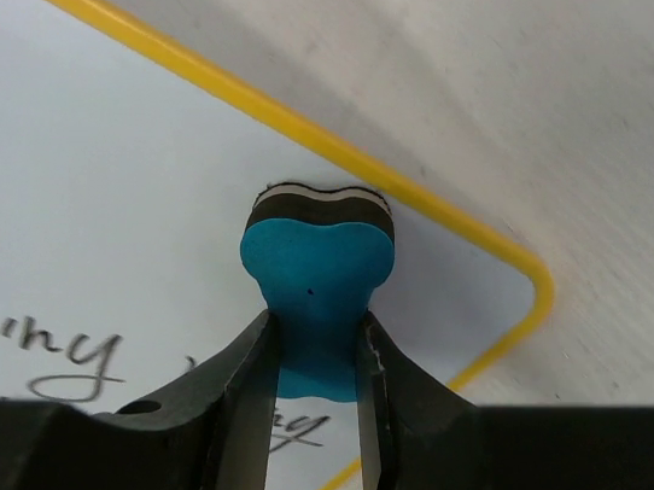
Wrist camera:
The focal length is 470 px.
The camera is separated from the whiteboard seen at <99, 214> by 0.14 metres.
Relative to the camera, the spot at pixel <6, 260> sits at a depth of 0.15 metres.
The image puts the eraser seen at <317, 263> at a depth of 0.12 metres.
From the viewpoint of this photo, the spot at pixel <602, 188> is 0.14 metres away.
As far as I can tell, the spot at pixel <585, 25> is 0.14 metres from the camera.
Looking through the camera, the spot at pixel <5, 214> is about 0.15 metres away.
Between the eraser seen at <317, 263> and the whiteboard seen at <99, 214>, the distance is 0.07 metres.
